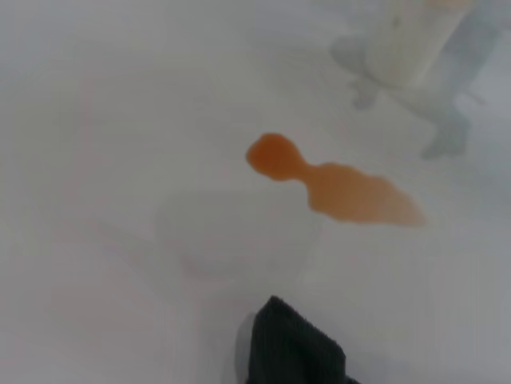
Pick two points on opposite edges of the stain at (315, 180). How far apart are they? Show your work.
Physical size ≈ 12.9 cm
Edges: (247, 151), (422, 225)
Apparent size = √((422 - 247)² + (225 - 151)²) = 190 px
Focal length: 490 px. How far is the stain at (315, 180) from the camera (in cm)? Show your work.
Depth = focal length · physical size / apparent size = 490 · 12.9 / 190 = 33.3 cm
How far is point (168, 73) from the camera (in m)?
0.388
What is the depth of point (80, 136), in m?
0.327
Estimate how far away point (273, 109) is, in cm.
38.2
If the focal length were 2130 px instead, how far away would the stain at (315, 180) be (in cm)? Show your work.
Depth = focal length · physical size / apparent size = 2130 · 12.9 / 190 = 144.6 cm
